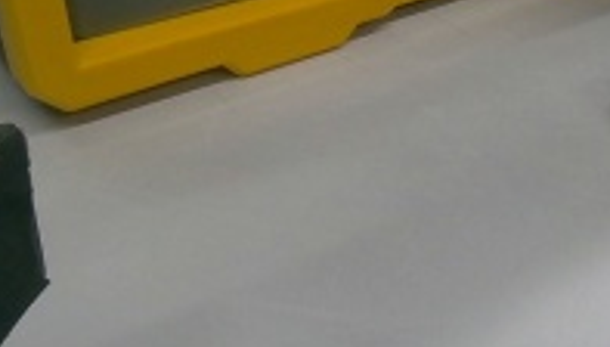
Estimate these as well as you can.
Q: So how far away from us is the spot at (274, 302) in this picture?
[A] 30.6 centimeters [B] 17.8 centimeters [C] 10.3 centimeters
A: [B]
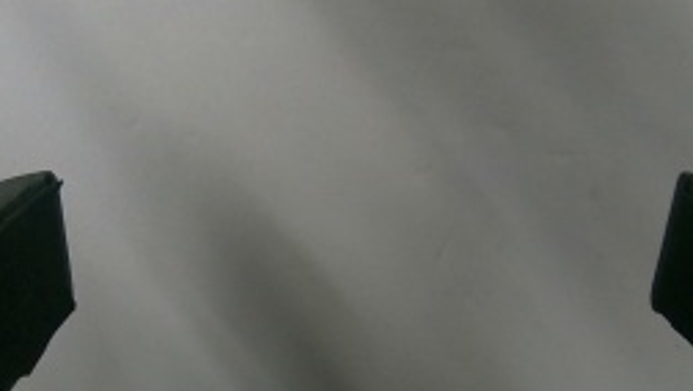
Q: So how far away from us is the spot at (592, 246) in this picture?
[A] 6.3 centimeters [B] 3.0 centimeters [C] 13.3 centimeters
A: [C]
